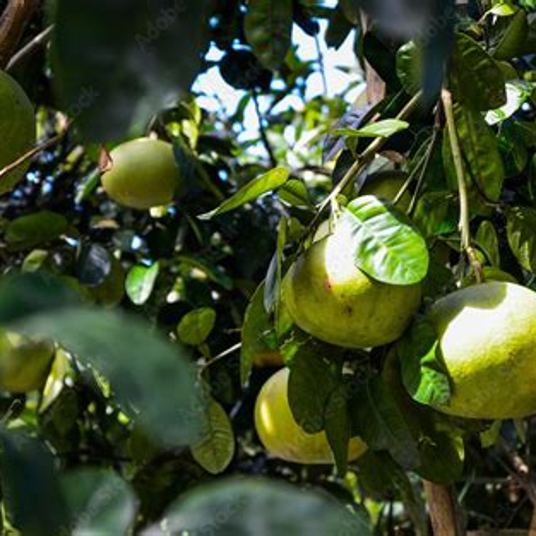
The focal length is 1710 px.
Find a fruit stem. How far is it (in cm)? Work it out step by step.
Pixel: (461, 185)
Edges: (446, 89), (478, 281)
Apparent size = sqrt((478 - 446)**2 + (281 - 89)**2) = 195 px
Physical size ~ 17.8 cm
Distance = focal length * physical size / apparent size = 1710 * 17.8 / 195 = 156.1 cm
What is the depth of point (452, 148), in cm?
158.6
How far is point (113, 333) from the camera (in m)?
0.833
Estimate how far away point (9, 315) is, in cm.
84.3
